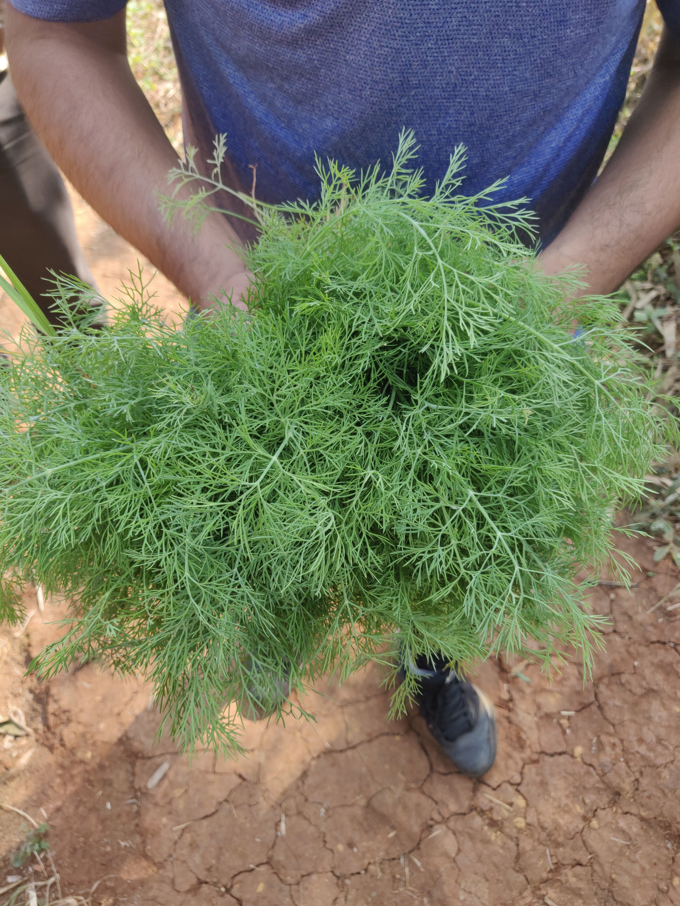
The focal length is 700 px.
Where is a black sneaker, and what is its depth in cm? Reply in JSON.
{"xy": [458, 717], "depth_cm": 116.8}
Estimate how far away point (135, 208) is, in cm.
90.2
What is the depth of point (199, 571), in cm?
68.1
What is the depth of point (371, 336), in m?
0.67
